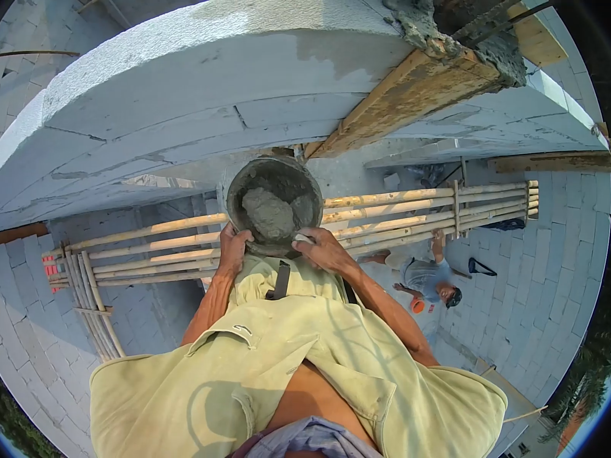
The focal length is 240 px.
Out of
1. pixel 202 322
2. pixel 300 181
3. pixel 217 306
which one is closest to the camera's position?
pixel 202 322

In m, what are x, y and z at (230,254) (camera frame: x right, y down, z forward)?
(-0.168, 0.057, 0.509)

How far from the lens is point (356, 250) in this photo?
4.963 ft

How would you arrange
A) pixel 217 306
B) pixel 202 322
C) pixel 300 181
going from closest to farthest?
pixel 202 322 < pixel 217 306 < pixel 300 181

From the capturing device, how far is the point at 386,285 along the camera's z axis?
2840 mm

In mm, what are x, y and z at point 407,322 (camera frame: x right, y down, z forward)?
(205, 186, 413)

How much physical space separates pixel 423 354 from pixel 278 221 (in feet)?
1.408

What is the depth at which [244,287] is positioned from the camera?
18.79 inches

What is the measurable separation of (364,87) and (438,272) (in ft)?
6.376

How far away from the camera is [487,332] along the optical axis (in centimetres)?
229.5

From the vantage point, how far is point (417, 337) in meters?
0.389

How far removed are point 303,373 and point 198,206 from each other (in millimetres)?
3491

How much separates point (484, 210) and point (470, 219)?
209 millimetres

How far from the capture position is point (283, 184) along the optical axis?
0.673m

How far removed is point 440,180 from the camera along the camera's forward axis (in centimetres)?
299.2

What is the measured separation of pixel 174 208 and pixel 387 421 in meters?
3.647

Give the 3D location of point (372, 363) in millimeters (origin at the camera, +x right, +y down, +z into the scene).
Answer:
(79, 156, 233)

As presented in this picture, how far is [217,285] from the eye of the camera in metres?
0.475

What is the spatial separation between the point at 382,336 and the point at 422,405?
0.459 ft

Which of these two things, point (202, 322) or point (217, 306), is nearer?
point (202, 322)

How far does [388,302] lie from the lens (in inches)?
17.35
